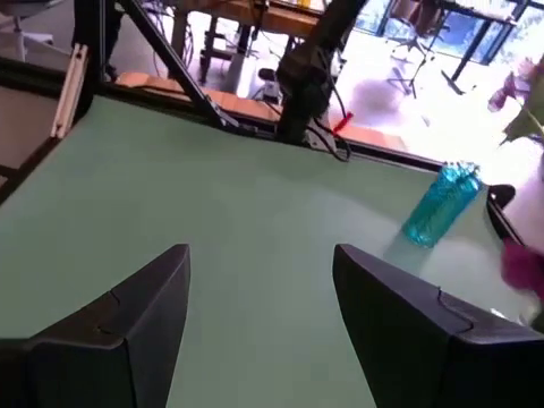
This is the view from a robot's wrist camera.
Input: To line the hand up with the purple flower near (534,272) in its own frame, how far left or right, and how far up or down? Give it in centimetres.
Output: Right by 14.4 centimetres and down by 4.6 centimetres
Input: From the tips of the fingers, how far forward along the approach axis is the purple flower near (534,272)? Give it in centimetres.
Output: Approximately 6.9 centimetres
